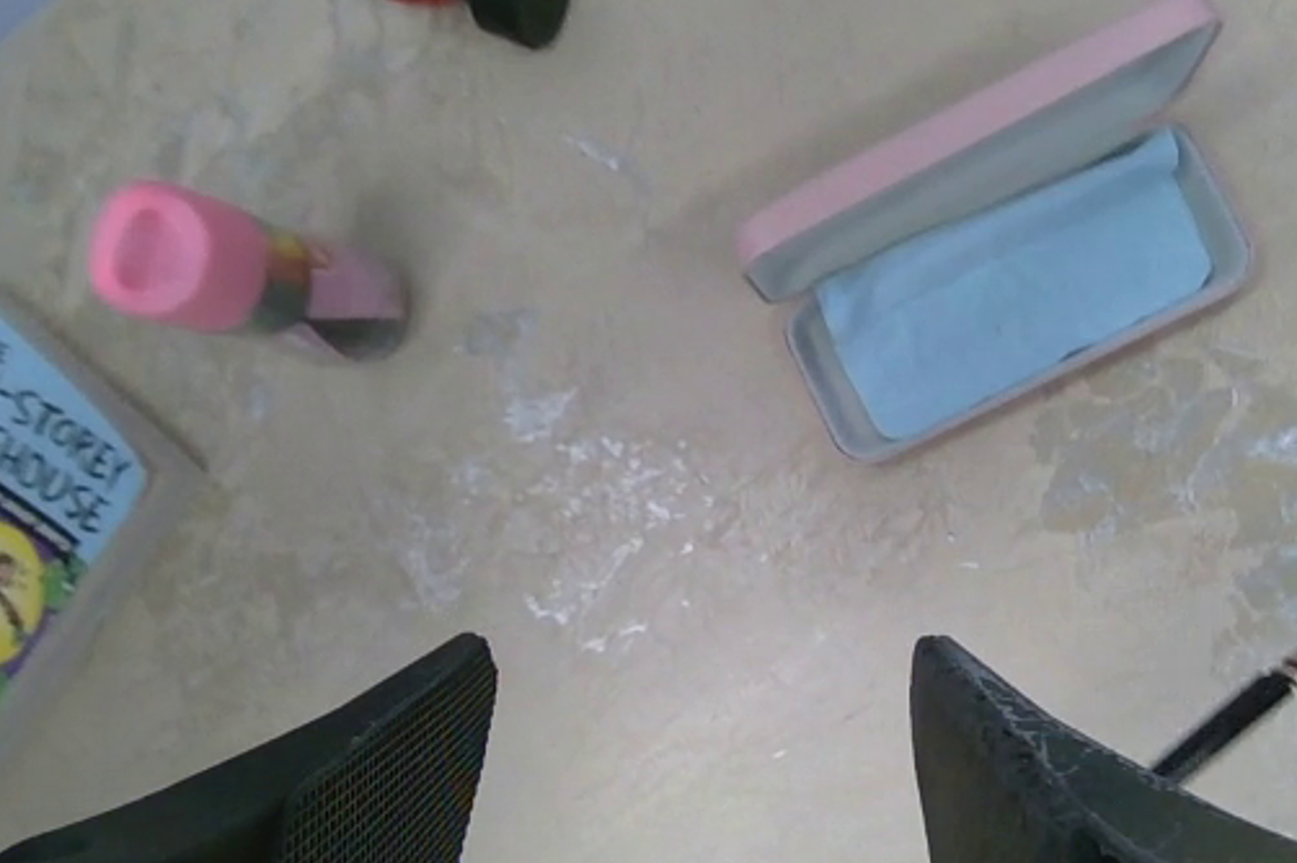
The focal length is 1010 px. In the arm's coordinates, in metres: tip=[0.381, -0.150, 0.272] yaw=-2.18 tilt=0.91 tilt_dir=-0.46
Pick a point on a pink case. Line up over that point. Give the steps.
Pink case: pixel (1086, 99)
Where the gripper would land: (847, 591)
Error right in the image ≈ 0.082 m
Error up in the image ≈ 0.155 m
Image right, in the arm's axes = (cos(yaw), sin(yaw)) = (cos(-2.18), sin(-2.18)) = (-0.572, -0.820)
Image up, in the arm's axes = (-sin(yaw), cos(yaw)) = (0.820, -0.572)
Move = error right · image right + error up · image up = 0.082 · (-0.572, -0.820) + 0.155 · (0.820, -0.572) = (0.080, -0.156) m
New position = tip + move = (0.381, -0.150) + (0.080, -0.156) = (0.461, -0.306) m
Length of the move = √(0.080² + (-0.156)²) = 0.175 m
Lined up already (within 0.02 m)? 0.175 ≥ 0.02, so no
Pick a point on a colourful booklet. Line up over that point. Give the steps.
Colourful booklet: pixel (52, 487)
Where the gripper would land: (847, 591)
Error right in the image ≈ -0.330 m
Error up in the image ≈ 0.043 m
Image right, in the arm's axes = (cos(yaw), sin(yaw)) = (cos(-2.18), sin(-2.18)) = (-0.572, -0.820)
Image up, in the arm's axes = (-sin(yaw), cos(yaw)) = (0.820, -0.572)
Move = error right · image right + error up · image up = -0.330 · (-0.572, -0.820) + 0.043 · (0.820, -0.572) = (0.224, 0.246) m
New position = tip + move = (0.381, -0.150) + (0.224, 0.246) = (0.605, 0.096) m
Length of the move = √(0.224² + 0.246²) = 0.333 m
Lined up already (within 0.02 m)? 0.333 ≥ 0.02, so no
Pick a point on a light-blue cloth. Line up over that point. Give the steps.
Light-blue cloth: pixel (983, 301)
Where the gripper would land: (847, 591)
Error right in the image ≈ 0.052 m
Error up in the image ≈ 0.108 m
Image right, in the arm's axes = (cos(yaw), sin(yaw)) = (cos(-2.18), sin(-2.18)) = (-0.572, -0.820)
Image up, in the arm's axes = (-sin(yaw), cos(yaw)) = (0.820, -0.572)
Move = error right · image right + error up · image up = 0.052 · (-0.572, -0.820) + 0.108 · (0.820, -0.572) = (0.059, -0.104) m
New position = tip + move = (0.381, -0.150) + (0.059, -0.104) = (0.440, -0.254) m
Length of the move = √(0.059² + (-0.104)²) = 0.120 m
Lined up already (within 0.02 m)? 0.120 ≥ 0.02, so no
